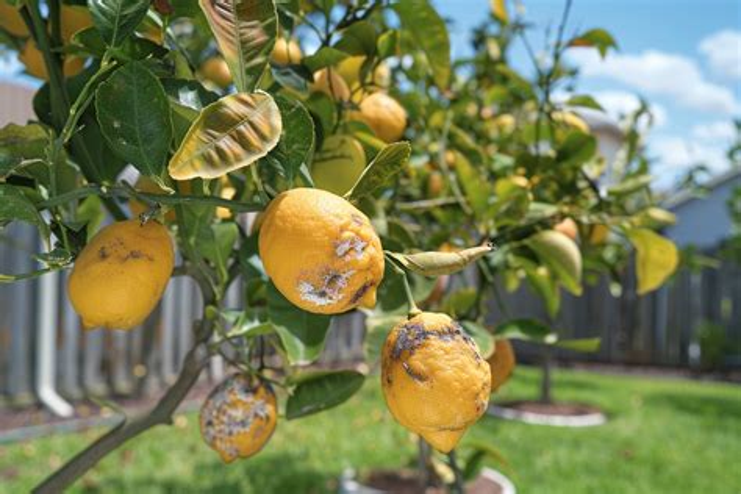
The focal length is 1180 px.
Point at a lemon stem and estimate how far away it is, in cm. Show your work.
Location: (405, 288)
Endpoints: (386, 254), (416, 315)
Span in pixels = sqrt((416 - 386)^2 + (315 - 254)^2) = 68 px
True span: about 4.4 cm
Distance from the camera = focal length * true span / span in pixels = 1180 * 4.4 / 68 = 76.4 cm
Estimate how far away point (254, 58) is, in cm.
70.0
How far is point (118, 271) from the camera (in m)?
0.751
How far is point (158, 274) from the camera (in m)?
0.776
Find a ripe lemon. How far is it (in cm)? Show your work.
Location: (435, 379)
Endpoints: (416, 316), (454, 446)
Span in pixels = sqrt((454 - 416)^2 + (446 - 316)^2) = 135 px
True span: about 8.4 cm
Distance from the camera = focal length * true span / span in pixels = 1180 * 8.4 / 135 = 73.4 cm
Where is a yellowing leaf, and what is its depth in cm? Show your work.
Location: (229, 136)
Endpoints: (171, 174), (277, 105)
Span in pixels = sqrt((277 - 171)^2 + (174 - 105)^2) = 126 px
True span: about 7.1 cm
Distance from the camera = focal length * true span / span in pixels = 1180 * 7.1 / 126 = 66.5 cm
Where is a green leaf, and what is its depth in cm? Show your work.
Location: (136, 118)
Endpoints: (121, 69), (160, 183)
Span in pixels = sqrt((160 - 121)^2 + (183 - 69)^2) = 120 px
True span: about 7.3 cm
Distance from the camera = focal length * true span / span in pixels = 1180 * 7.3 / 120 = 71.8 cm
